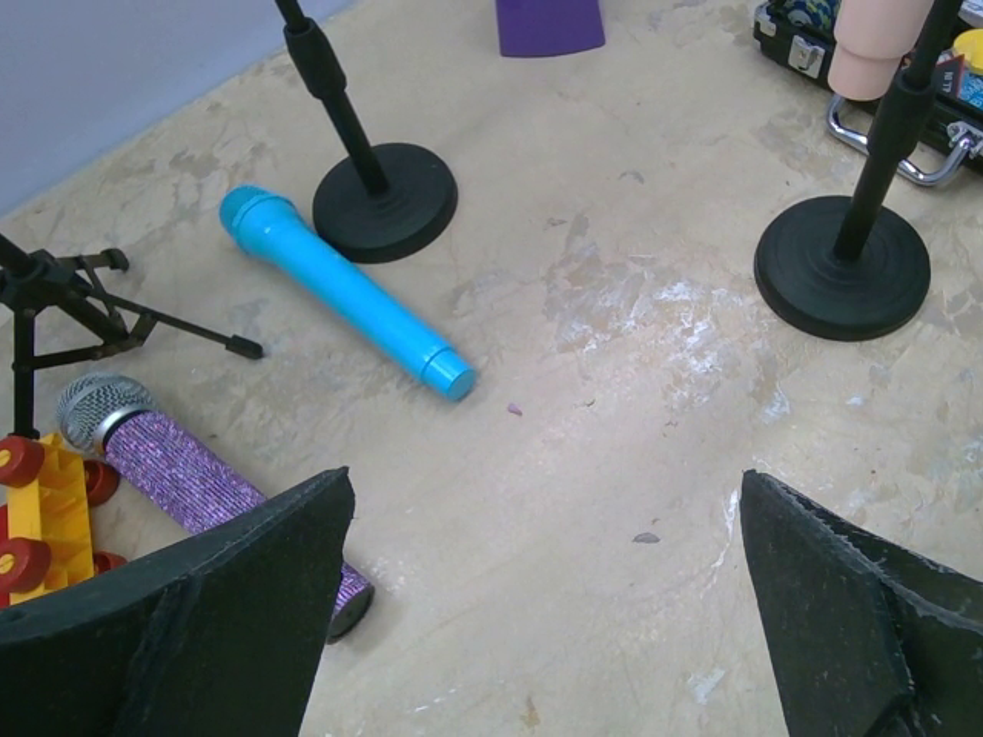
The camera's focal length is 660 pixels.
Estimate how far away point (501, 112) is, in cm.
54.2
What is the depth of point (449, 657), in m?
0.347
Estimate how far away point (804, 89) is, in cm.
52.2
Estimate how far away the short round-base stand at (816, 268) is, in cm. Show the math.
Real size: about 11.0 cm
Edges: (754, 268), (930, 268)
Size in pixels = 930 - 754 = 176 px
Distance from the camera = focal length * real size / size in pixels = 660 * 11.0 / 176 = 41.2 cm
